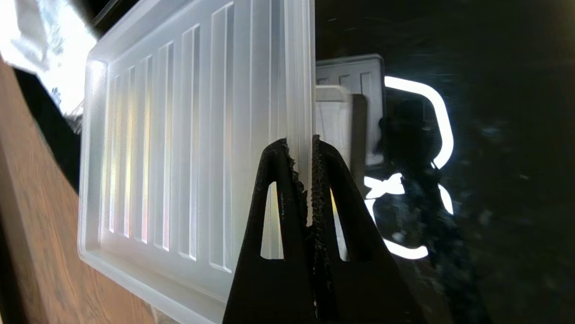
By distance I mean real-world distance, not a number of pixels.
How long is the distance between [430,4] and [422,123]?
0.331 ft

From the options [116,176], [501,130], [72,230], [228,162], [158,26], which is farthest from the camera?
[72,230]

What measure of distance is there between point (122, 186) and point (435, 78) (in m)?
0.278

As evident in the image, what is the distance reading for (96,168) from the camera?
0.291 metres

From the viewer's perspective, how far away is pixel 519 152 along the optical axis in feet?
1.015

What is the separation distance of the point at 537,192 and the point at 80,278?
50.14 inches

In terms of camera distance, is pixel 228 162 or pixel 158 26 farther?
pixel 158 26

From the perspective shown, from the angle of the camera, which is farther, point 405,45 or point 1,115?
point 1,115

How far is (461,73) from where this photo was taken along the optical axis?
31.3 centimetres

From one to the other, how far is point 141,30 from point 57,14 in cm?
23.2

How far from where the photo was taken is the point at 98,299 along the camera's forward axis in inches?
44.38

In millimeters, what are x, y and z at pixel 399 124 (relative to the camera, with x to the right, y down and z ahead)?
(102, -35, 334)

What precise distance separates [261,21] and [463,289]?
306 millimetres

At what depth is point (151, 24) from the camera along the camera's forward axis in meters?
0.234

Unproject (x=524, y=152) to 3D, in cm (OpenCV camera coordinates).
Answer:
(19.7, -0.8, 30.8)

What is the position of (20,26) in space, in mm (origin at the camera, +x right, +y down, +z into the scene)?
(-268, -136, 338)

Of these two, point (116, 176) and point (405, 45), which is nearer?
point (116, 176)

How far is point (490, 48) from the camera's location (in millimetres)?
304

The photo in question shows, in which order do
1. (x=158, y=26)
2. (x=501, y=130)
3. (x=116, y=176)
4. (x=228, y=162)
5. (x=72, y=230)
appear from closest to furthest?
(x=228, y=162) < (x=158, y=26) < (x=116, y=176) < (x=501, y=130) < (x=72, y=230)

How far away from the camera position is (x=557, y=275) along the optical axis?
0.314 meters

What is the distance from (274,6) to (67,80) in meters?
0.341

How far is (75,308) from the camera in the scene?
117.2cm

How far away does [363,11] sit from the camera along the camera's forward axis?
1.081ft
